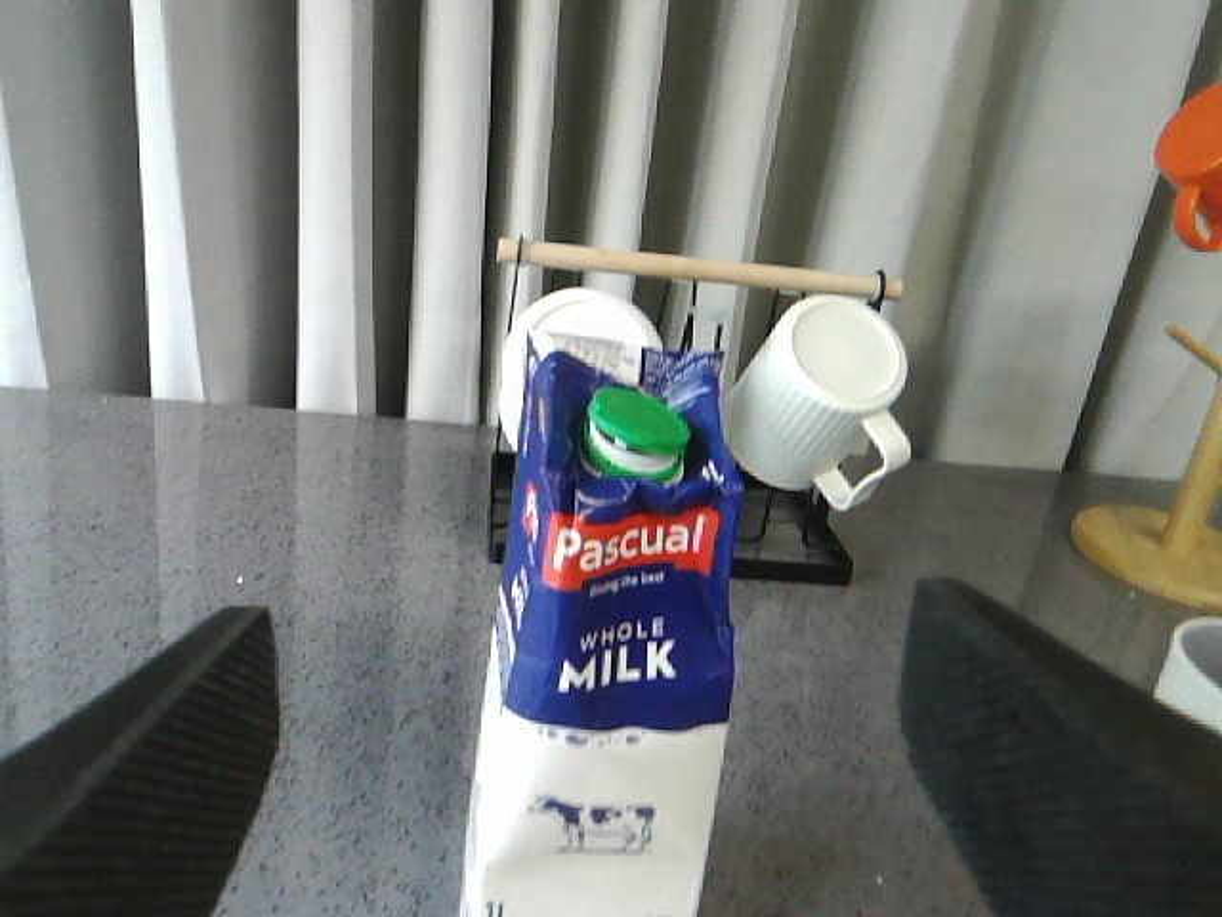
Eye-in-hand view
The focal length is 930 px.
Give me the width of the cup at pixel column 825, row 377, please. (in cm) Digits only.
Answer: 10.0
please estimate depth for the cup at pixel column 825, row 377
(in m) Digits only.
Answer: 0.504
